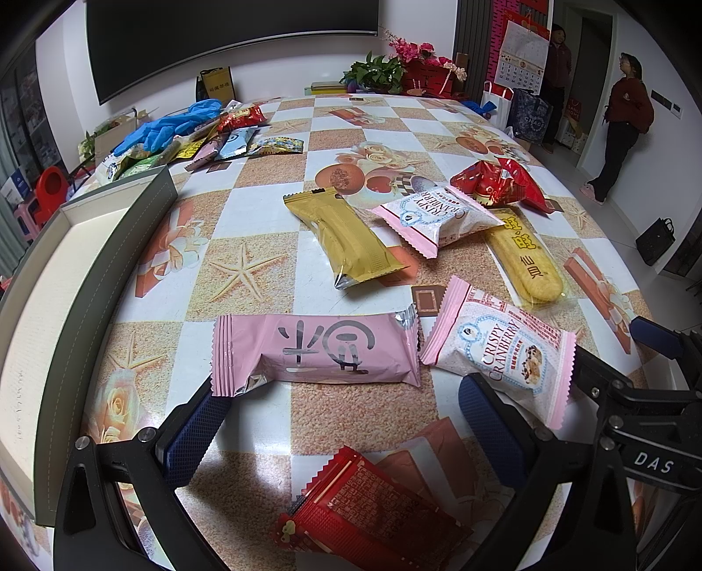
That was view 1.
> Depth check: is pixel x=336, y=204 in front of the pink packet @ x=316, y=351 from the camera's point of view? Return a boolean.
False
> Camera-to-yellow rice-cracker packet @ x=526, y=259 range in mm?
Roughly 137 millimeters from the viewpoint.
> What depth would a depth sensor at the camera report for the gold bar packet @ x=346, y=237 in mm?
Depth: 140 millimeters.
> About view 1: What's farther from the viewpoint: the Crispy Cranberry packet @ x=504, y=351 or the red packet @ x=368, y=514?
That's the Crispy Cranberry packet.
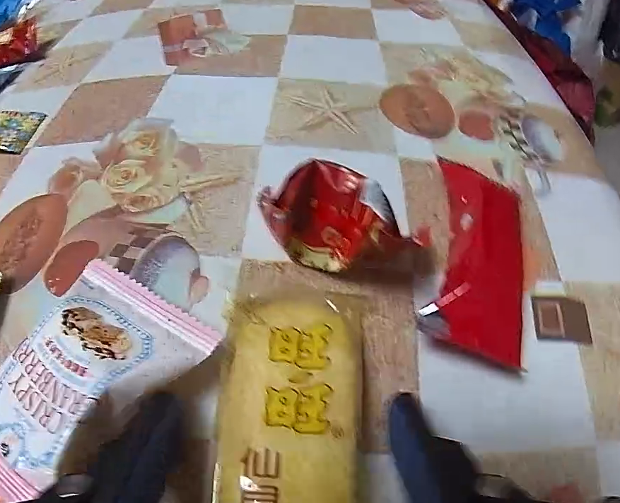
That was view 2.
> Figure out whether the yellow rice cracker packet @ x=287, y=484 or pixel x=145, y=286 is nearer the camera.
The nearer one is the yellow rice cracker packet @ x=287, y=484.
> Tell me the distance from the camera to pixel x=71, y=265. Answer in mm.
Somewhere near 146 millimeters.
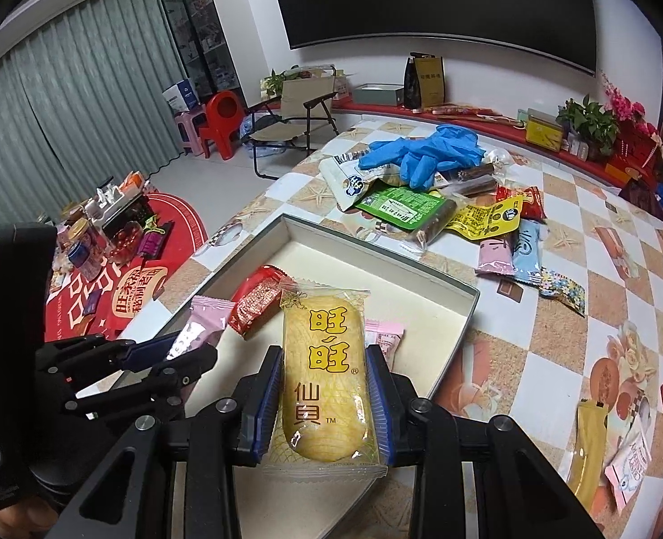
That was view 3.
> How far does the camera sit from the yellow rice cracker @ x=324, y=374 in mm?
Looks like 104 millimeters.
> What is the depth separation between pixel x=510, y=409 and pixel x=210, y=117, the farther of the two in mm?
1555 millimeters more distance.
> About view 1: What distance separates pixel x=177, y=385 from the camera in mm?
Close to 107 millimeters.
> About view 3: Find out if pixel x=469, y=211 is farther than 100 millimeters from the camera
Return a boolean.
True
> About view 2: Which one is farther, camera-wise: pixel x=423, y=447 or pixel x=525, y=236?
I'd go with pixel x=525, y=236.
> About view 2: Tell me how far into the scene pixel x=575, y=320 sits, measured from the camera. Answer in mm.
That's 142 millimeters.
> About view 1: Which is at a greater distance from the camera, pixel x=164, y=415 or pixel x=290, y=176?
Pixel x=290, y=176, I'd say.
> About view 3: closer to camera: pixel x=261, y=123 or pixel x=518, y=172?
Pixel x=518, y=172.
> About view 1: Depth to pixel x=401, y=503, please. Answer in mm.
The depth is 72 millimeters.
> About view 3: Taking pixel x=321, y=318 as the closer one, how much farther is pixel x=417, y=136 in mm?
Pixel x=417, y=136 is 314 millimeters farther back.
